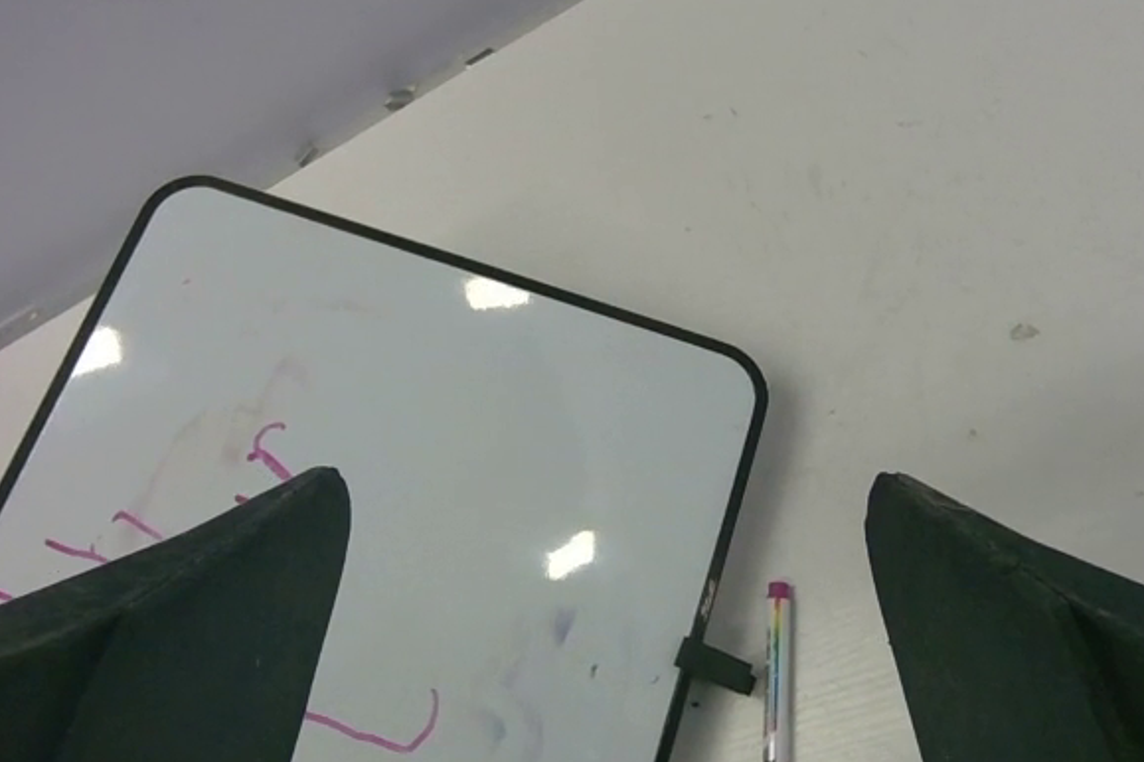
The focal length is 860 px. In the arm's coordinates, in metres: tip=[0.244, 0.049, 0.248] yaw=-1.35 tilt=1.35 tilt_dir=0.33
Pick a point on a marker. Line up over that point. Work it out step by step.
Marker: pixel (773, 719)
Going straight down, the gripper lands at: (873, 664)
Offset right in the image ≈ -0.043 m
Offset up in the image ≈ -0.020 m
Image right, in the arm's axes = (cos(yaw), sin(yaw)) = (cos(-1.35), sin(-1.35)) = (0.219, -0.976)
Image up, in the arm's axes = (-sin(yaw), cos(yaw)) = (0.976, 0.219)
Move = offset right × image right + offset up × image up = -0.043 × (0.219, -0.976) + (-0.020) × (0.976, 0.219) = (-0.029, 0.038) m
Target = tip + move = (0.244, 0.049) + (-0.029, 0.038) = (0.215, 0.087) m
Distance to move = √((-0.029)² + 0.038²) = 0.048 m
Already lined up (within 0.02 m)? 0.048 ≥ 0.02, so no
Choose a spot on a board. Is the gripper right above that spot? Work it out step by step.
Board: pixel (443, 405)
Going straight down, the gripper lands at: (873, 664)
Offset right in the image ≈ -0.152 m
Offset up in the image ≈ 0.106 m
Image right, in the arm's axes = (cos(yaw), sin(yaw)) = (cos(-1.35), sin(-1.35)) = (0.219, -0.976)
Image up, in the arm's axes = (-sin(yaw), cos(yaw)) = (0.976, 0.219)
Move = offset right × image right + offset up × image up = -0.152 × (0.219, -0.976) + 0.106 × (0.976, 0.219) = (0.070, 0.172) m
Target = tip + move = (0.244, 0.049) + (0.070, 0.172) = (0.314, 0.221) m
Distance to move = √(0.070² + 0.172²) = 0.186 m
Lined up (within 0.02 m)? 0.186 ≥ 0.02, so no
